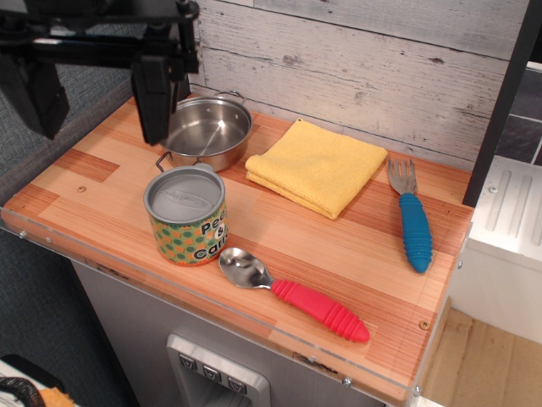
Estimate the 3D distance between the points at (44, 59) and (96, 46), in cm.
2.5
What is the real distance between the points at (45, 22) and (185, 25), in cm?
5.3
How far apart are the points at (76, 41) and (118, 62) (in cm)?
1.9
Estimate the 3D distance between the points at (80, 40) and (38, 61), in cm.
2.2
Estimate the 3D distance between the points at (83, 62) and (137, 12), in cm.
3.8
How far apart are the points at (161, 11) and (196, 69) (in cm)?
2.9
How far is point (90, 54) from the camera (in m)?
0.218
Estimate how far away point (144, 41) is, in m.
0.219
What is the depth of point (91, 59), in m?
0.220
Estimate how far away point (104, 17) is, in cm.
19.8
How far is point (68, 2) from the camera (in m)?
0.193
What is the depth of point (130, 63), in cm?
22.0
